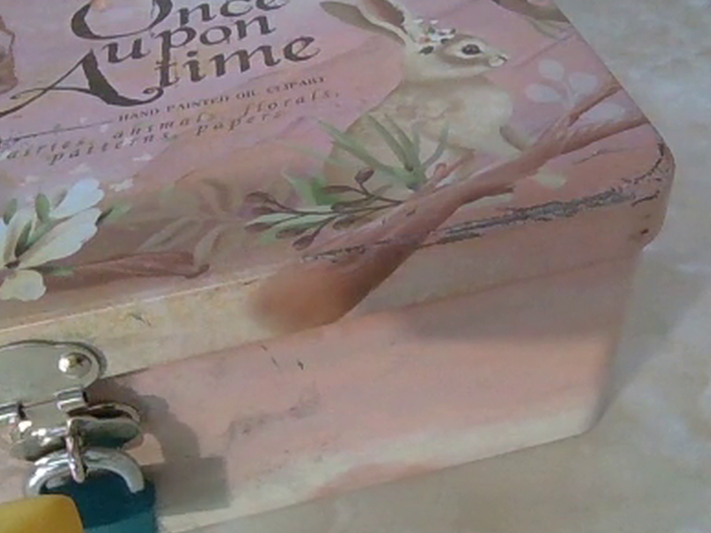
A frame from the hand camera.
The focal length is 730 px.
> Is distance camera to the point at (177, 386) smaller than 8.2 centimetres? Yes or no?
No.
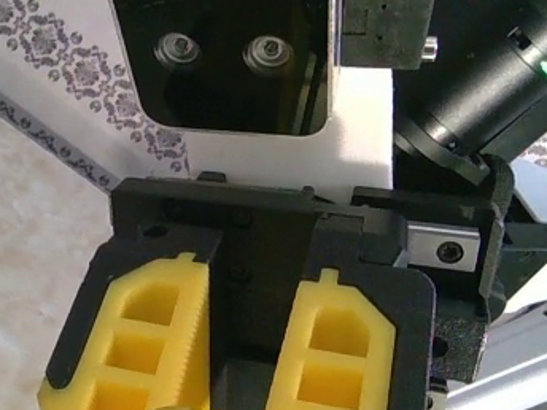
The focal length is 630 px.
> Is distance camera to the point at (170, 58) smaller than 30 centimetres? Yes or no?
Yes.
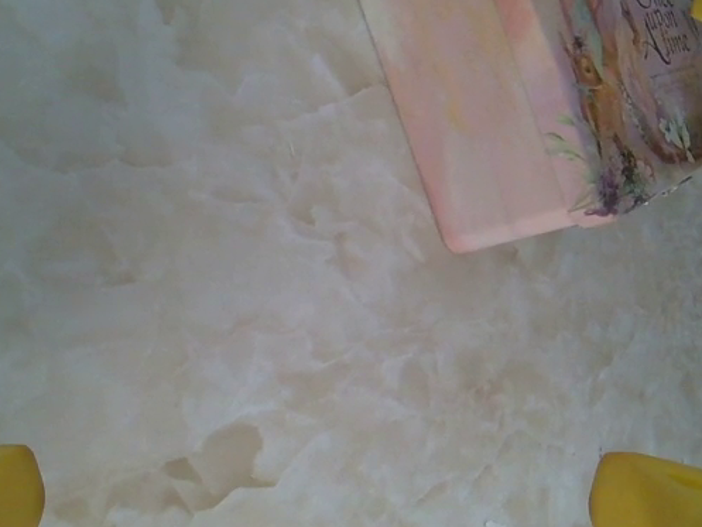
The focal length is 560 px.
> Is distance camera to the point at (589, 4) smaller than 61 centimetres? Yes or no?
Yes.
